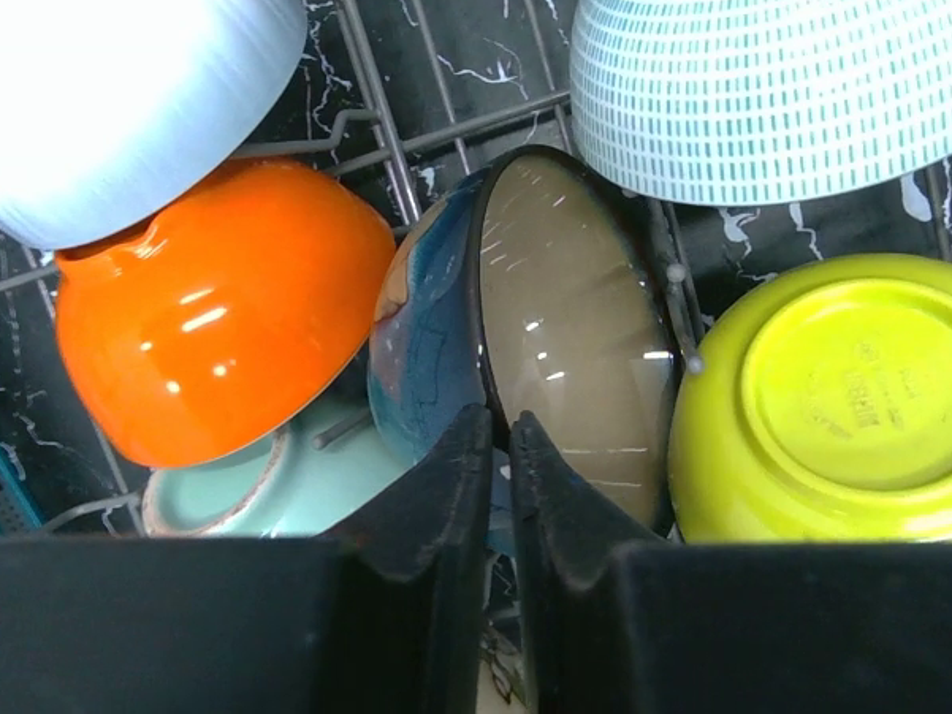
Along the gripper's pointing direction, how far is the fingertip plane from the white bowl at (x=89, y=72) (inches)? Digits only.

2.9

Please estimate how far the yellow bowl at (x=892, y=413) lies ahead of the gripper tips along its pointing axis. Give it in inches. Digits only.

0.2

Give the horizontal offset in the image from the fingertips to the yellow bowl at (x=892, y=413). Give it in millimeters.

91 to the right

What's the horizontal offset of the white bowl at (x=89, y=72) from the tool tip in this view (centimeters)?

10.0 to the left

